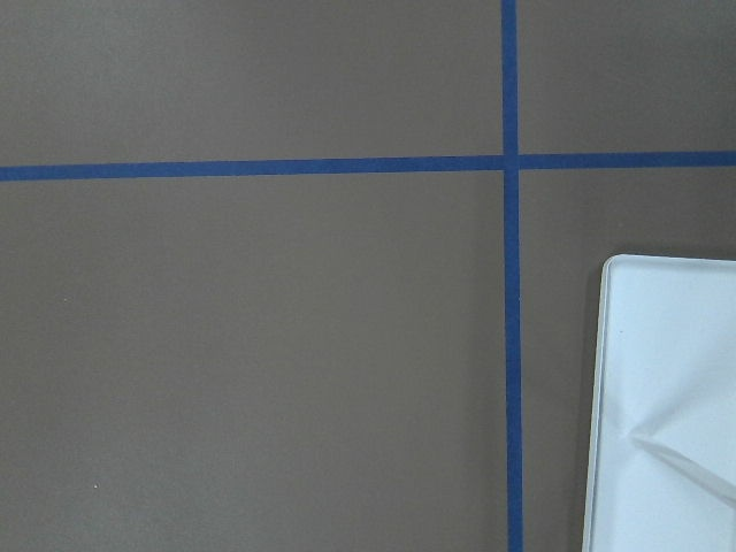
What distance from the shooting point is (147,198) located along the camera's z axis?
36.9 centimetres

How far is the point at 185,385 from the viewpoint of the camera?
1.209ft

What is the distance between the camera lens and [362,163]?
362 millimetres

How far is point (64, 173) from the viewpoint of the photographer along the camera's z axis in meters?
0.371

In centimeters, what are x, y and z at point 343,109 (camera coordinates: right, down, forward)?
(-1.7, -11.5, 36.3)

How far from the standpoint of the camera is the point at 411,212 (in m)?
0.361

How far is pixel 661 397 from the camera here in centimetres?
35.2

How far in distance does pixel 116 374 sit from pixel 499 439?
0.266m

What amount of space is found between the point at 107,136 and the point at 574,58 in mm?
321

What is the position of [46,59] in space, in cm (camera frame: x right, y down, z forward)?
(-22.4, -15.3, 37.1)

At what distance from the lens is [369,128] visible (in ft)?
1.187

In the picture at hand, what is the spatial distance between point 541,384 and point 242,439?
0.206 meters

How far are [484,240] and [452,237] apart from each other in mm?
22

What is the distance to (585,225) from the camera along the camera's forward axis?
35.6 cm

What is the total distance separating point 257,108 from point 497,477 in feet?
0.979

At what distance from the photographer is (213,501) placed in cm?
36.8

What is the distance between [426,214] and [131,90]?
22.0 centimetres

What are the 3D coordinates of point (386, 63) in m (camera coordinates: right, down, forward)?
(0.012, -0.145, 0.361)
